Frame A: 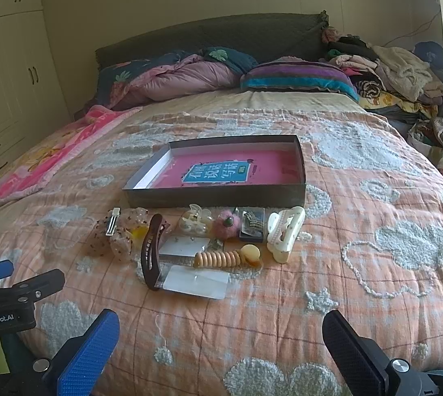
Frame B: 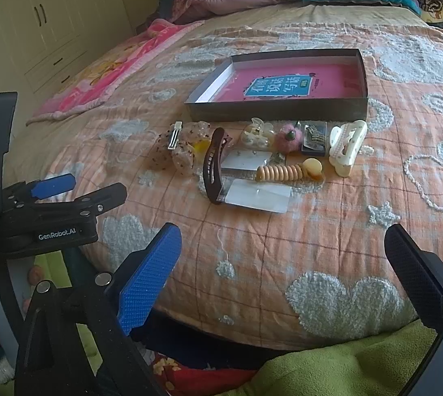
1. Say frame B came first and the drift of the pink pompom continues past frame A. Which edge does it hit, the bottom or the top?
the bottom
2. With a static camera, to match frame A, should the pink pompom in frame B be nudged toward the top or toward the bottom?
toward the bottom
